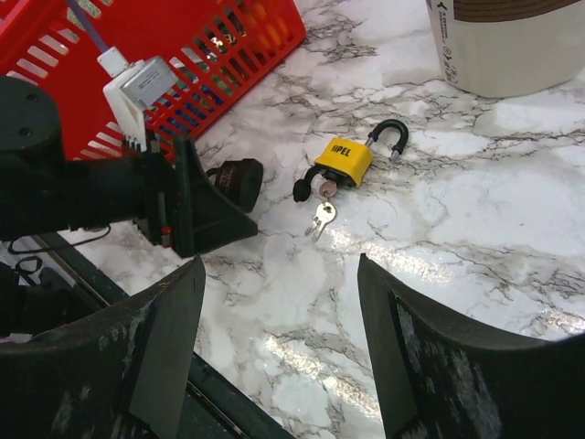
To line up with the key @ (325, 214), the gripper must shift right.
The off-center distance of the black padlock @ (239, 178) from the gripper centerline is 5.3 centimetres left.
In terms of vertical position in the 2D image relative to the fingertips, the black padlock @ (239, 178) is further up.
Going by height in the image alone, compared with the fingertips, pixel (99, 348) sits lower.
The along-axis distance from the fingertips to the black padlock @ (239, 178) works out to 20.7 centimetres.
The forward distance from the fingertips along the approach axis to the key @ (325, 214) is 15.4 centimetres.
